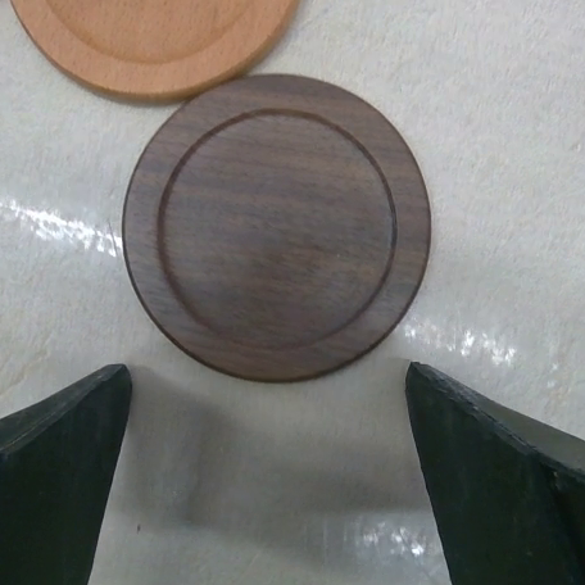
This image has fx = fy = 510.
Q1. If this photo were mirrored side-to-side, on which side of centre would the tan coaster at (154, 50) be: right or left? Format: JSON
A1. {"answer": "right"}

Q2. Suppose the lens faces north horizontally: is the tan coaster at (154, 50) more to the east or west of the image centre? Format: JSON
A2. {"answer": "west"}

